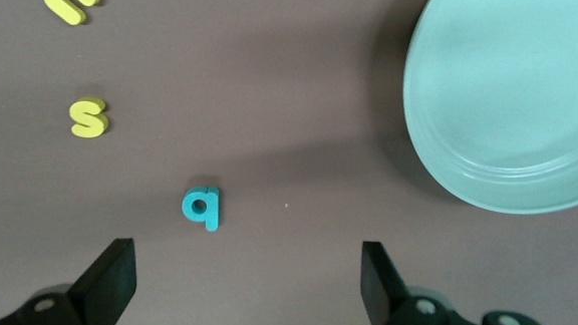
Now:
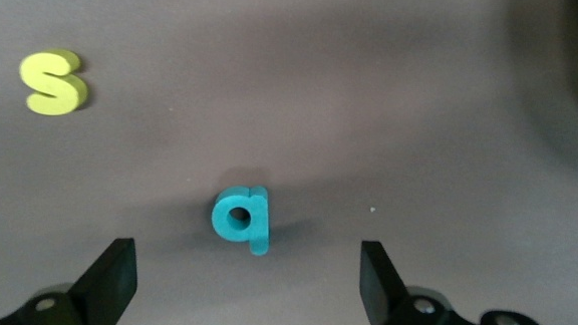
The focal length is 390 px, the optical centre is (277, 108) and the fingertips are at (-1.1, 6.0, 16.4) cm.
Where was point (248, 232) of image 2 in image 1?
[205, 216]
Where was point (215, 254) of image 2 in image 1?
[182, 229]
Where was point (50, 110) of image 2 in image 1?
[85, 134]
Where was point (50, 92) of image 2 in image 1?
[86, 124]
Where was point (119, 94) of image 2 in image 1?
[128, 125]
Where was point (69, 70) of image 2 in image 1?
[99, 111]
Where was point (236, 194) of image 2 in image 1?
[198, 191]
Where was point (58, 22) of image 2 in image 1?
[95, 82]
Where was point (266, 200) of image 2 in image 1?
[217, 195]
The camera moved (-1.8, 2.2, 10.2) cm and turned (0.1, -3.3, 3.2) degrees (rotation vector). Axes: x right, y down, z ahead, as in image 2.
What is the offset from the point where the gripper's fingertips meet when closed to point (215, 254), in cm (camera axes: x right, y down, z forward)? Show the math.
Same point in image 1: (182, 229)
Lens distortion: small, but the shift is too small to rely on once the turn is undone
Estimated depth ≈ 18.3 cm
Right of the camera = (x - centre x) · depth / focal length = (215 - 277) · 18.3 / 390 = -2.9 cm
Down from the camera = (y - centre y) · depth / focal length = (254 - 108) · 18.3 / 390 = 6.9 cm
Offset = (right, down, depth) - fingertips = (-2.9, 6.9, 18.3) - (-1.1, 6.0, 16.4) = (-1.8, 0.9, 1.9) cm
Would the fingertips close on that exact spot? no
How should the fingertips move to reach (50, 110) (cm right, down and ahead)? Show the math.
Same point in image 1: (85, 134)
Lens distortion: small
With the camera's turn undone = (85, 134) rotated by (-0.1, 3.3, -3.2) degrees = (114, 144)
Parallax in x = 114 - 50 = 64 px
Pixels from centre = 114 - 277 = -163 px
Depth = (focal length · move right - pixels from centre · move ahead) / parallax = (390 · (-1.8) - (-163) · 10.2) / 64 = (-702 - (-1662.6)) / 64 = 960.6 / 64 = 15.0 cm
Right of the camera = (x - centre x) · depth / focal length = (50 - 277) · 15.0 / 390 = -8.7 cm
Down from the camera = (y - centre y) · depth / focal length = (110 - 108) · 15.0 / 390 = 0.1 cm
Offset = (right, down, depth) - fingertips = (-8.7, 0.1, 15.0) - (-1.1, 6.0, 16.4) = (-7.6, -5.9, -1.4) cm
Would the fingertips close on that exact spot? no
